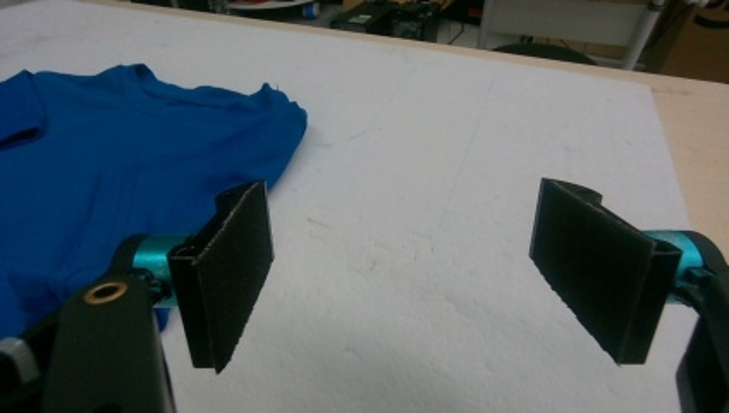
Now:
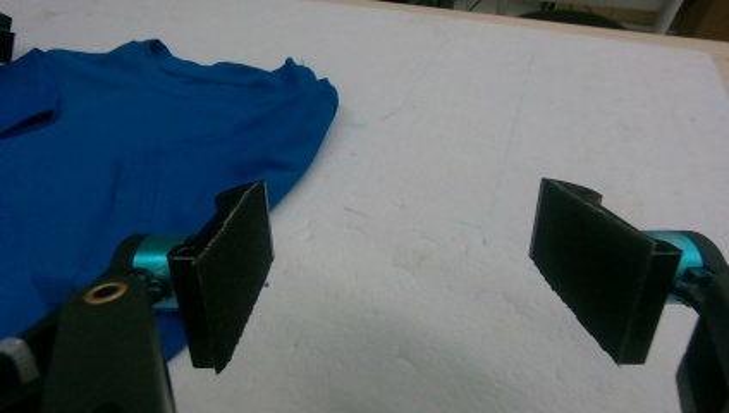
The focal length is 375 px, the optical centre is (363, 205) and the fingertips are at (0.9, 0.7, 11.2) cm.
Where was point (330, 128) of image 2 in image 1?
[298, 147]
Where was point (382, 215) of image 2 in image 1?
[341, 226]
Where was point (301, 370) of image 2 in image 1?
[256, 362]
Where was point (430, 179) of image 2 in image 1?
[388, 194]
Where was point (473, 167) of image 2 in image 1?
[428, 183]
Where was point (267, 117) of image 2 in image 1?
[240, 137]
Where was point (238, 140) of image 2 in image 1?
[213, 157]
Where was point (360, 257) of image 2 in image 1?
[318, 262]
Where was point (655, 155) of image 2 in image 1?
[593, 174]
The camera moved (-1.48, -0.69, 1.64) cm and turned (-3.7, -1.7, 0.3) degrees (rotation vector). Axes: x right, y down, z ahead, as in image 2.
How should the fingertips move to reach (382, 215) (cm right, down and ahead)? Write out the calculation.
In image 1: (341, 226)
Lens distortion: small
Corrected for the turn = (341, 226) rotated by (3.7, 1.7, -0.3) degrees = (352, 202)
Disparity in x = 352 - 382 = -30 px
Pixels from centre = 352 - 363 = -11 px
Depth = (focal length × move right - pixels from centre × move ahead) / disparity = (375 × (-1.48) - (-11) × 1.64) / (-30) = (-555 - (-18.04)) / (-30) = -536.96 / (-30) = 17.9 cm
Right of the camera = (x - centre x) × depth / focal length = (382 - 363) × 17.9 / 375 = 0.9 cm
Down from the camera = (y - centre y) × depth / focal length = (215 - 205) × 17.9 / 375 = 0.5 cm
From the fingertips = (right, down, depth) - fingertips = (0.9, 0.5, 17.9) - (0.9, 0.7, 11.2) = (0.0, -0.2, 6.7) cm
Between the fingers? no
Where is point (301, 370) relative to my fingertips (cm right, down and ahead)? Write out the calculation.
In image 1: (256, 362)
Lens distortion: small
Corrected for the turn = (256, 362) rotated by (3.7, 1.7, -0.3) degrees = (271, 334)
Disparity in y = 334 - 370 = -36 px
Pixels from centre = 334 - 205 = 129 px
Depth = (focal length × move down - pixels from centre × move ahead) / disparity = (375 × (-0.69) - 129 × 1.64) / (-36) = (-258.75 - 211.56) / (-36) = -470.31 / (-36) = 13.1 cm
Right of the camera = (x - centre x) × depth / focal length = (301 - 363) × 13.1 / 375 = -2.2 cm
Down from the camera = (y - centre y) × depth / focal length = (370 - 205) × 13.1 / 375 = 5.8 cm
From the fingertips = (right, down, depth) - fingertips = (-2.2, 5.8, 13.1) - (0.9, 0.7, 11.2) = (-3.1, 5.1, 1.9) cm
Between the fingers? no
